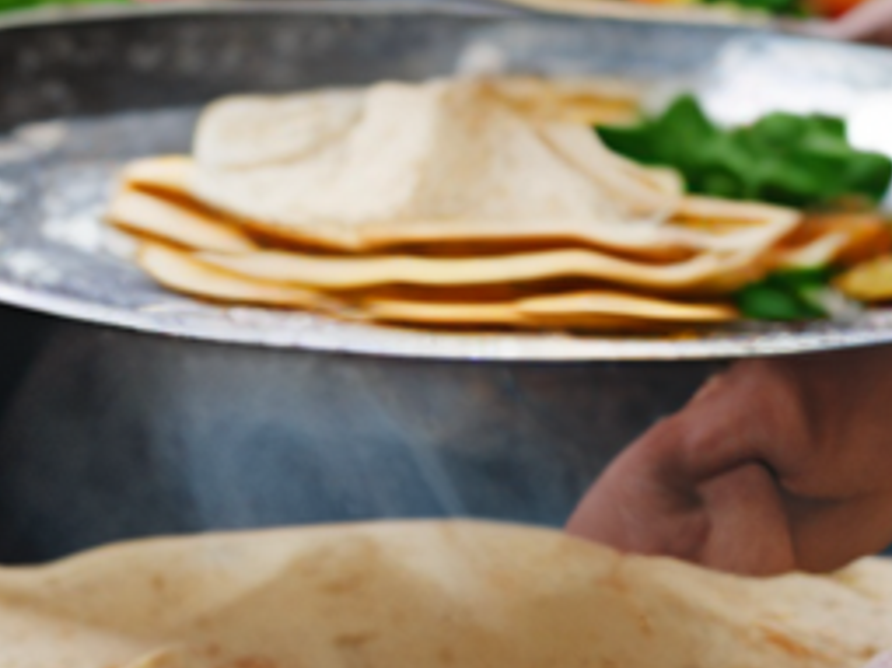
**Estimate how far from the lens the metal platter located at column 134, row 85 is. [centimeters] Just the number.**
97.6

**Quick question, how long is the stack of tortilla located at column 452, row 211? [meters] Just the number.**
0.213

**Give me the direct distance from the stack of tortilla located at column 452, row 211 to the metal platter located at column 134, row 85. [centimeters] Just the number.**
14.7

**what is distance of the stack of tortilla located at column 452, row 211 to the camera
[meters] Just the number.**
0.887

